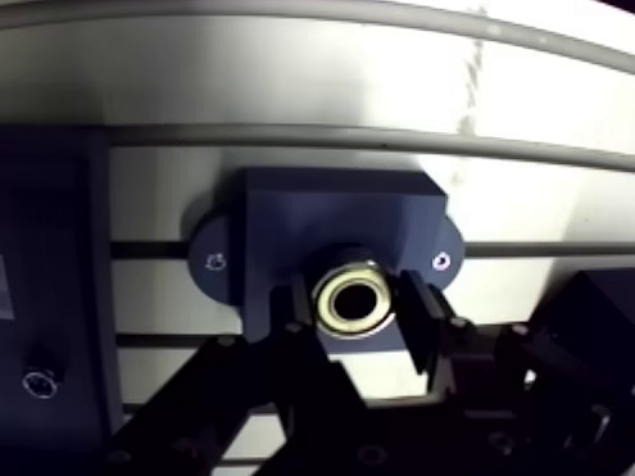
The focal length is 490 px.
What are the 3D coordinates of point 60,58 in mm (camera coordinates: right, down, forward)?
(-92, -66, 153)

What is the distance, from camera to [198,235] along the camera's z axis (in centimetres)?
18.8

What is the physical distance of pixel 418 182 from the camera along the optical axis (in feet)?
0.616

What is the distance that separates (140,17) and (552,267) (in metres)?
0.225

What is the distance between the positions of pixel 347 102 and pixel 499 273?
0.388 feet

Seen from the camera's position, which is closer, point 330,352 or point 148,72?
point 148,72

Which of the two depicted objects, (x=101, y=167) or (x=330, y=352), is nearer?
(x=101, y=167)

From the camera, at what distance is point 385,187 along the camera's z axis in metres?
0.181

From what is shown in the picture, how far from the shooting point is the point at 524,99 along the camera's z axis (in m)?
0.191

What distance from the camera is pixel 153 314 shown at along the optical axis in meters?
0.212

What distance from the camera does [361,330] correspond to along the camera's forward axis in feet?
0.596

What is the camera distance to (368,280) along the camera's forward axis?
0.176 meters

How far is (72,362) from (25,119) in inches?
4.65

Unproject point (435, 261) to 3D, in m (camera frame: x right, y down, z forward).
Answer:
(0.052, 0.010, 0.213)

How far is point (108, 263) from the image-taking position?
18.6 centimetres

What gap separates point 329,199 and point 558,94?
0.116 meters

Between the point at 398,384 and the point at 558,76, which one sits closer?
the point at 558,76

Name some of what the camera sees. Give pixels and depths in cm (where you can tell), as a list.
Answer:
- dark blue housing (279, 227): 17.5 cm
- slotted table (239, 75): 16.9 cm
- metal ring bearing (353, 298)
